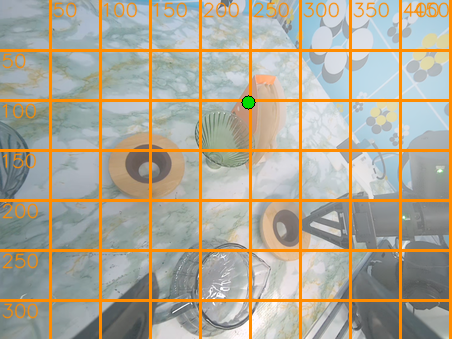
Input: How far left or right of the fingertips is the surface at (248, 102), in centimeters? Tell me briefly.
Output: It comes to 0.9 centimetres to the left.
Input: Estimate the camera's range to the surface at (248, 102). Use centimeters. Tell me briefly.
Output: I'd say 36.5 centimetres.
